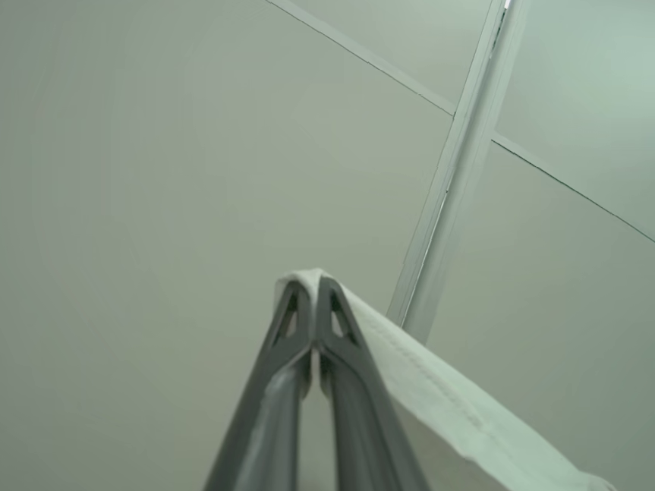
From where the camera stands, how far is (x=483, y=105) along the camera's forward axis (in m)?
0.567

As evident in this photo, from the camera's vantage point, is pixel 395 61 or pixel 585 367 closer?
pixel 395 61

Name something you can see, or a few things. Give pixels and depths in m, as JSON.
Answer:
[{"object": "metal joint strip", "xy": [456, 162], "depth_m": 0.552}]

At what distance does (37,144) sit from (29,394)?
0.863 feet

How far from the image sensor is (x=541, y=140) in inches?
23.84

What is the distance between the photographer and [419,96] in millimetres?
552

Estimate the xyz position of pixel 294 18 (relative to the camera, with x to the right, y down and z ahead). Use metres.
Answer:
(-0.044, -0.298, 0.495)

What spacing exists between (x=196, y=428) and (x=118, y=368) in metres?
0.111

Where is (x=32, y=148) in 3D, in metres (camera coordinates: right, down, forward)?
(-0.314, -0.104, 0.383)

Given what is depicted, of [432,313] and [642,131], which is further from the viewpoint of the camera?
[642,131]

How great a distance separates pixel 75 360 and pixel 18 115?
26.7 centimetres

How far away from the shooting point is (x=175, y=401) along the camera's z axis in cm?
40.8

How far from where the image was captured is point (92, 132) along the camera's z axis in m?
0.405

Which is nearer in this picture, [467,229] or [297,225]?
[297,225]

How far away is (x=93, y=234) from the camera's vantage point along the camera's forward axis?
397 millimetres

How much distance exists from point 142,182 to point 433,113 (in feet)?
1.346

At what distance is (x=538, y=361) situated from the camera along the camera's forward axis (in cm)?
58.3

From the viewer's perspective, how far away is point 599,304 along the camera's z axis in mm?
633
